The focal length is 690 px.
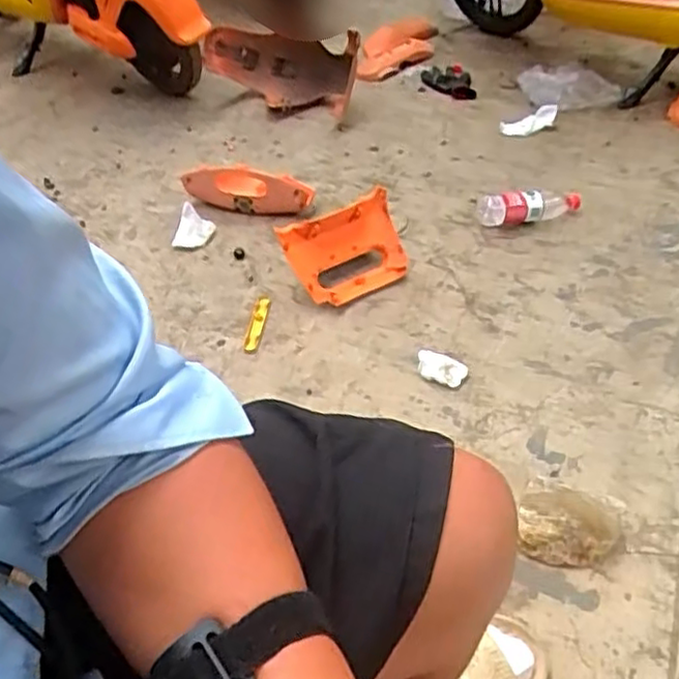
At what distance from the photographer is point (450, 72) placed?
1.81 m

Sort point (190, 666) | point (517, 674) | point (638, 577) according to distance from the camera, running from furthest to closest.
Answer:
point (638, 577), point (517, 674), point (190, 666)

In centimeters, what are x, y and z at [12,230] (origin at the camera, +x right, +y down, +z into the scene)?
(-11.6, -3.9, 24.6)

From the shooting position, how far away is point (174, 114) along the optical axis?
1.80 meters

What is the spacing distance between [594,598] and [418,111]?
1334 millimetres

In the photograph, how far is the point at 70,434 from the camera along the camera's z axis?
0.30 m

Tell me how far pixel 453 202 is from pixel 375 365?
0.52 metres

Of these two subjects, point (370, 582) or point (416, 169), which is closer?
point (370, 582)

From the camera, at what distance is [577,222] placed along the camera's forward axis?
1.47m

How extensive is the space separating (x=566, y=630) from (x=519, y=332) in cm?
54.0

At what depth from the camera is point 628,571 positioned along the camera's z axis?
2.961 feet

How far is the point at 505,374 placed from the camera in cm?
116.9

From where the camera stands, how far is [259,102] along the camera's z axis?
5.905ft

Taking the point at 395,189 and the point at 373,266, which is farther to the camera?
the point at 395,189

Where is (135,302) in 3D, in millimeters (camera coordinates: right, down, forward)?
(-101, -18, 341)

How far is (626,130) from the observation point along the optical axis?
179.4 centimetres

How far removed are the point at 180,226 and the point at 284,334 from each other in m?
0.40

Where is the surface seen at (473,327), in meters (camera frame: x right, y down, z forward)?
(0.243, -0.022, 1.253)

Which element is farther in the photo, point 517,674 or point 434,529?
point 517,674

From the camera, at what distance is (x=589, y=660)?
0.82 metres

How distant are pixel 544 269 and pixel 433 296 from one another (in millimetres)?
239

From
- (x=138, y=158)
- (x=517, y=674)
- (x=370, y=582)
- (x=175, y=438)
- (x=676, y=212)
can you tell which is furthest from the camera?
(x=138, y=158)

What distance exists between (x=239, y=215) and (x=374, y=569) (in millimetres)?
1211
